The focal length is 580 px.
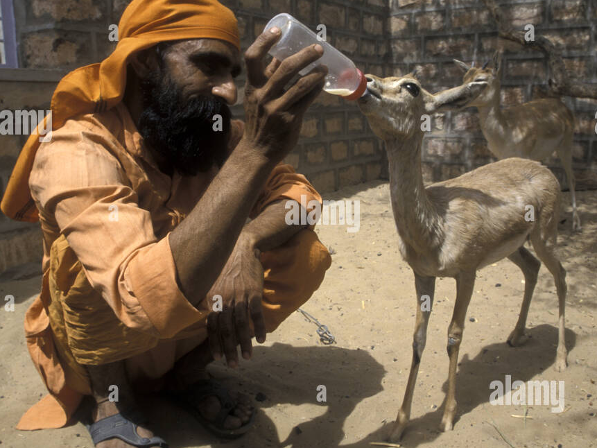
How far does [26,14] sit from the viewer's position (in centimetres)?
459

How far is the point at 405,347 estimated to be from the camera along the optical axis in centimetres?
357

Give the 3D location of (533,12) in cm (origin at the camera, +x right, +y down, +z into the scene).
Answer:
(323, -290, 788)

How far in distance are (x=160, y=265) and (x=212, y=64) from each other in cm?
110

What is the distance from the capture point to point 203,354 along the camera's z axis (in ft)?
9.01

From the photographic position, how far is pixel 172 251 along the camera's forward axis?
1.66 metres

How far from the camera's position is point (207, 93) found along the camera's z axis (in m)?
2.37

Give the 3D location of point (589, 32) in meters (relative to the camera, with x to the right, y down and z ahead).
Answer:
(3.82, -2.50, 7.50)

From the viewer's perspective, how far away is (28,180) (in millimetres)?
2299

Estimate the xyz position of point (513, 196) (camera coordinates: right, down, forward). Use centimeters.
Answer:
(121, -15, 319)

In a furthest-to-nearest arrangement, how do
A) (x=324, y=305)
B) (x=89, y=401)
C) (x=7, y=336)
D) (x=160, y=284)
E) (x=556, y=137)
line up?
(x=556, y=137) → (x=324, y=305) → (x=7, y=336) → (x=89, y=401) → (x=160, y=284)

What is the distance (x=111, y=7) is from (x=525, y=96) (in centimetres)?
576

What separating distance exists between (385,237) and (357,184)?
9.64 feet

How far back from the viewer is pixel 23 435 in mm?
2554

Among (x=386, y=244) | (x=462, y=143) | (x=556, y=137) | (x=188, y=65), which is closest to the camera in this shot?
(x=188, y=65)

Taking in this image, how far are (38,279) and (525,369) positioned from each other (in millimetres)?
3445

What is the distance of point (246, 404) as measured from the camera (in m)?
2.74

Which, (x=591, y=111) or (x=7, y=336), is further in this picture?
(x=591, y=111)

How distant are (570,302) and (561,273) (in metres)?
0.81

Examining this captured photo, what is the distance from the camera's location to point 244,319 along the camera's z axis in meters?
2.01

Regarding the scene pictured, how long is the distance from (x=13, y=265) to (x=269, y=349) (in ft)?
6.88

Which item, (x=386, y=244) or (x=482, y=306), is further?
(x=386, y=244)
